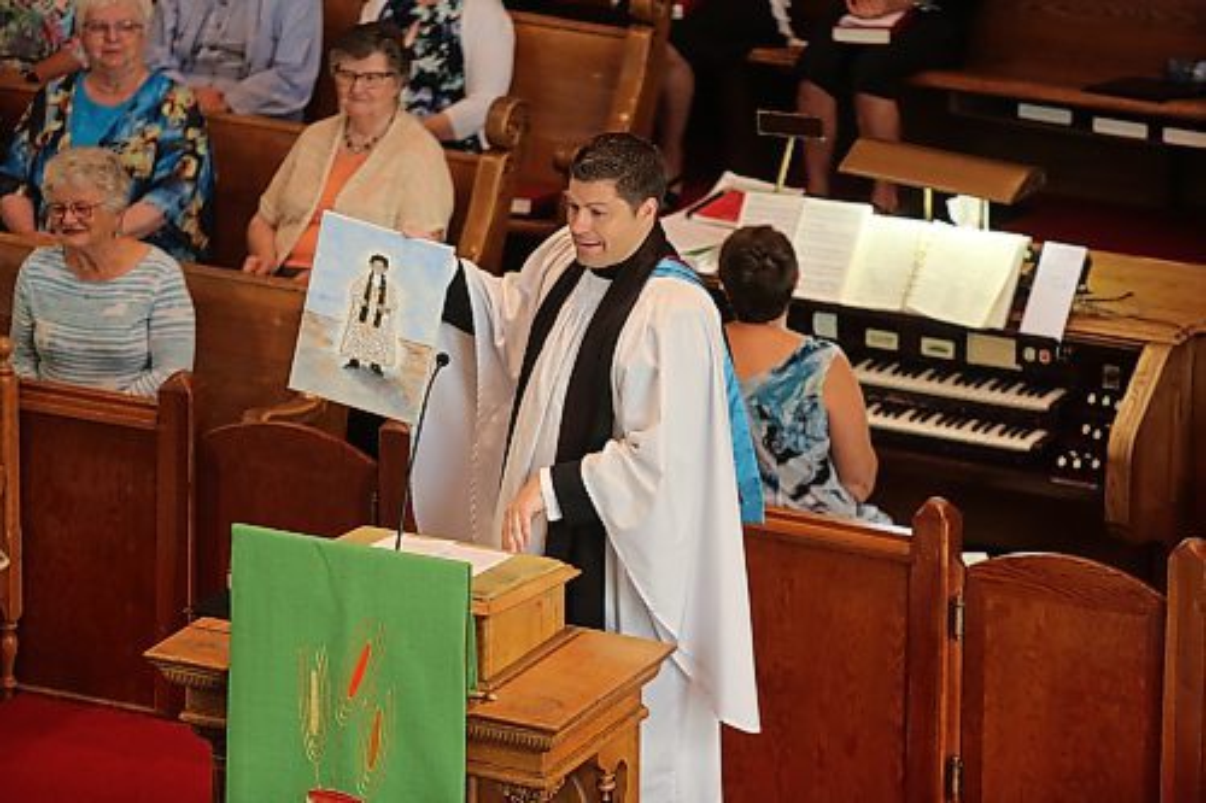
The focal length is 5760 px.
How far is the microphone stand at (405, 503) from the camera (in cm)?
949.7
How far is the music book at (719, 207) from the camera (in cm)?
1475.9
